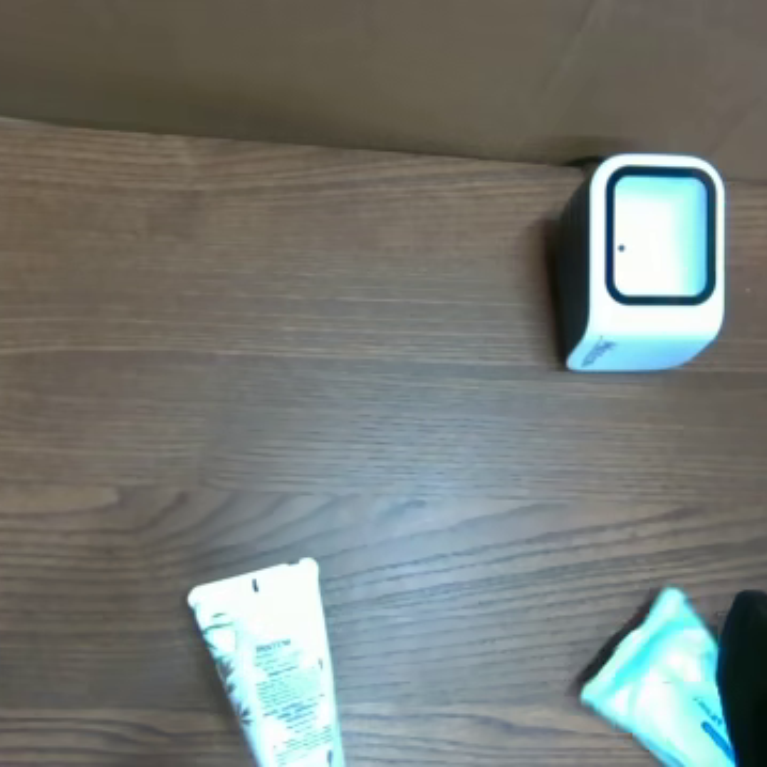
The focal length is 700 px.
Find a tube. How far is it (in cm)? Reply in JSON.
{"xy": [274, 665], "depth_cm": 37.0}
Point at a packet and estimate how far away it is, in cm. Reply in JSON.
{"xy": [659, 680], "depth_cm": 40.8}
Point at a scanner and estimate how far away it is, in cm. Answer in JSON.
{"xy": [646, 259], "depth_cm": 42.5}
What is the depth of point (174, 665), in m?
0.394
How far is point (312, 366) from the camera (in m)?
0.458
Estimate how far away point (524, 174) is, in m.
0.524
